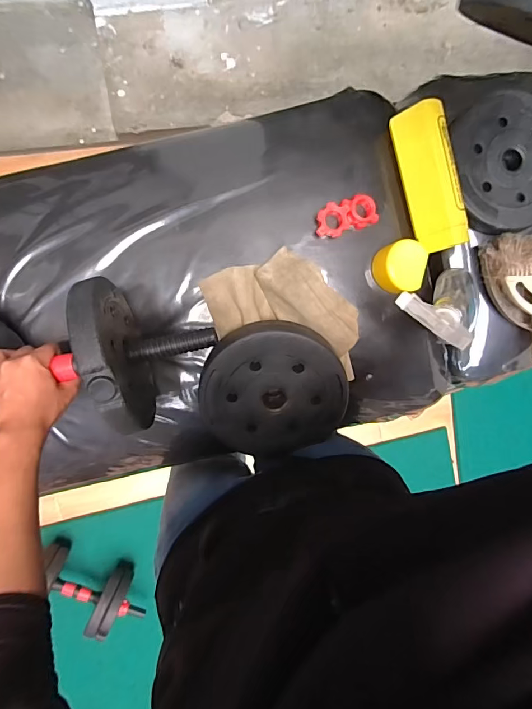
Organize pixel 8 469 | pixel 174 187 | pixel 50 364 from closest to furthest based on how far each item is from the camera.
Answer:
pixel 8 469 → pixel 50 364 → pixel 174 187

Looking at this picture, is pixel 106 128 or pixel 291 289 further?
pixel 106 128

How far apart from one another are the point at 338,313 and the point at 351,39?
952 millimetres

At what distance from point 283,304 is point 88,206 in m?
0.28

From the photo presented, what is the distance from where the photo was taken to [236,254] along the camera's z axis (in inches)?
22.02

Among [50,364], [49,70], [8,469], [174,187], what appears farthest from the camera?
[49,70]

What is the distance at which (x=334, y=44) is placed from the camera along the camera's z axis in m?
1.09

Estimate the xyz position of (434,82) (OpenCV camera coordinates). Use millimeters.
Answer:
(245, -394, 605)

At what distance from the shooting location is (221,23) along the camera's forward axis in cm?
106.8

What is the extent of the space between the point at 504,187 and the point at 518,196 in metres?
0.02

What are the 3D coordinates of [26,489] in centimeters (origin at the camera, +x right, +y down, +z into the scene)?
(-21.9, 12.4, 39.1)

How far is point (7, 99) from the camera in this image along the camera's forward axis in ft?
3.51

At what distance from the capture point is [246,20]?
3.499ft

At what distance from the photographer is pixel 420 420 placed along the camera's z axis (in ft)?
4.26

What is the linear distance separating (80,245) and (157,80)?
754 millimetres

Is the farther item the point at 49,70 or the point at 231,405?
the point at 49,70

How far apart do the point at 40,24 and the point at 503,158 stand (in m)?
1.14

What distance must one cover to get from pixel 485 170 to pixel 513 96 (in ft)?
0.36

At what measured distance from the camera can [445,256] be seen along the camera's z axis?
0.62 meters

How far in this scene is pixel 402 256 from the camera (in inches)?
20.60

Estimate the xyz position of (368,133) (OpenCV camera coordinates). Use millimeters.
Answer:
(135, -289, 548)

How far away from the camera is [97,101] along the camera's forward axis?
1.10 meters

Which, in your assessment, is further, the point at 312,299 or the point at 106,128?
the point at 106,128
